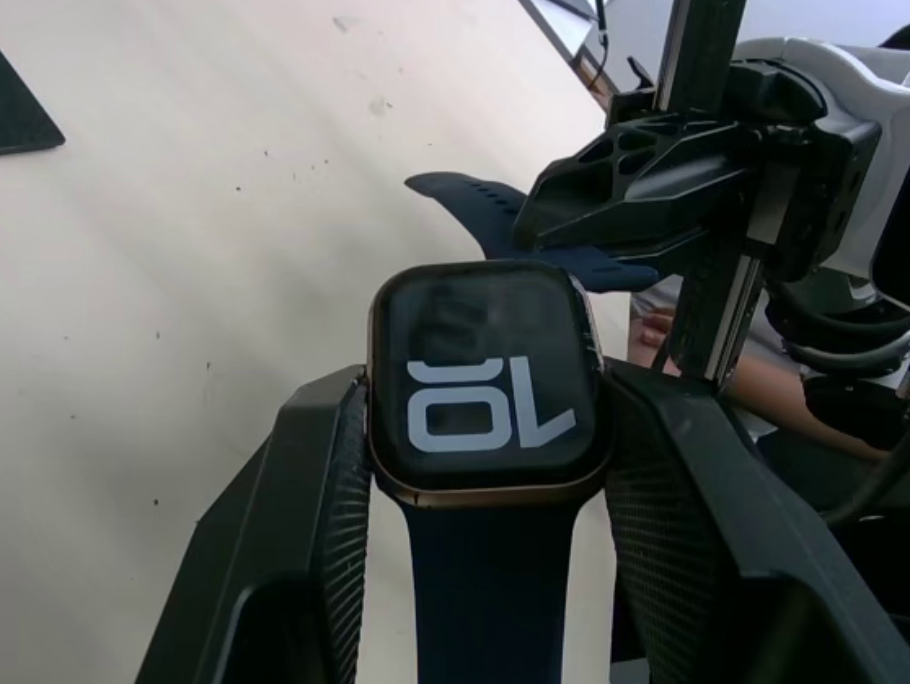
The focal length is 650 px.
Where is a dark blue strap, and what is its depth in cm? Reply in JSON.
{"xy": [491, 568], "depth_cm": 9.1}
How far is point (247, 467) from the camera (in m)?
0.072
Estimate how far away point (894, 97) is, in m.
0.144
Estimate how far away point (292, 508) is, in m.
0.064
